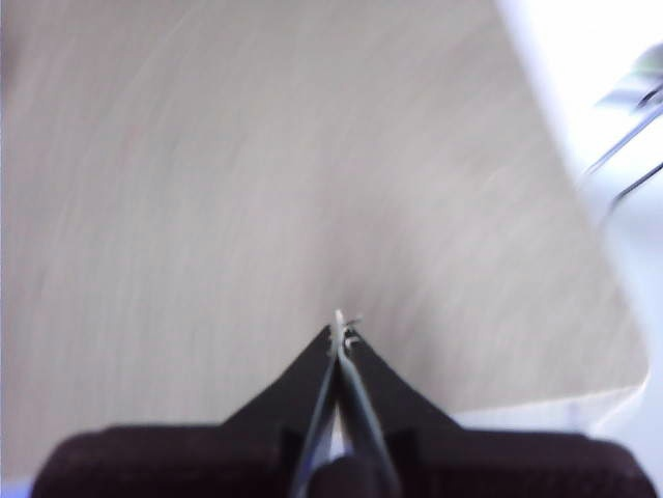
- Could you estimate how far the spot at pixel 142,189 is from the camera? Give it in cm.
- Roughly 39.2 centimetres.
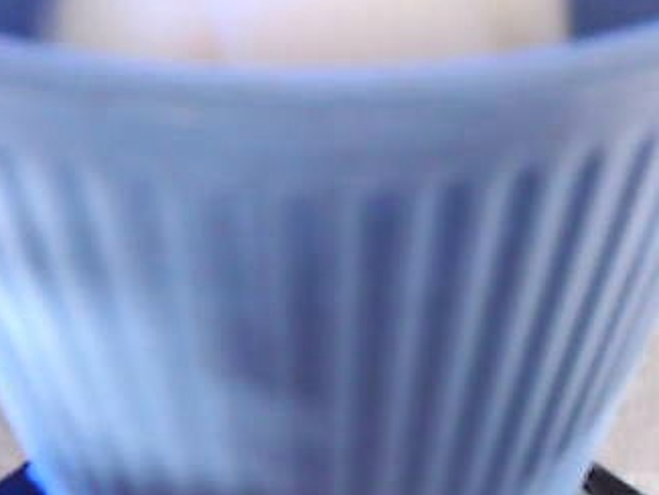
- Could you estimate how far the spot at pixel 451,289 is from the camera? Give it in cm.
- Roughly 6.4 centimetres.
